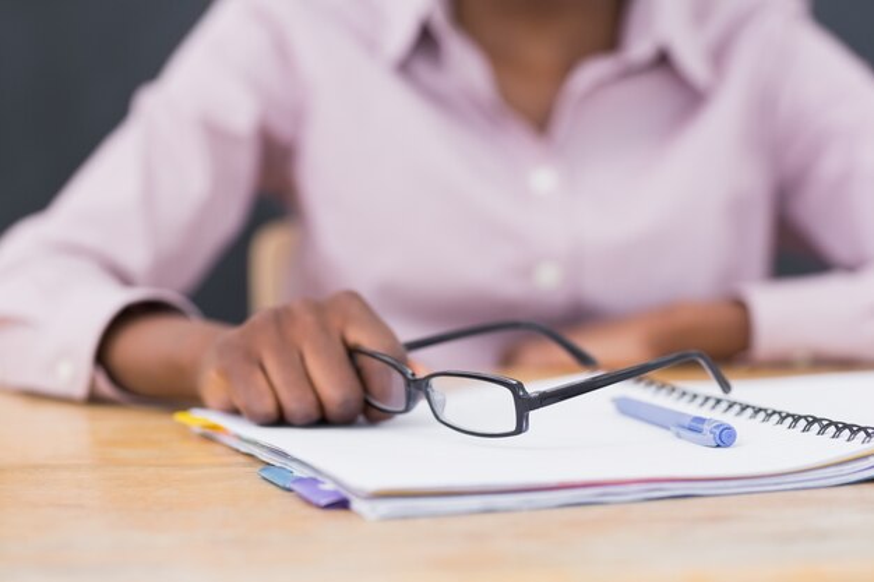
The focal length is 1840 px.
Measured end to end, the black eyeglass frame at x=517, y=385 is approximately 17.4 cm.
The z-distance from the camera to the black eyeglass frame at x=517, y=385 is 86.4 cm.
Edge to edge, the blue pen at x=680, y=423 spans 1.0 cm.
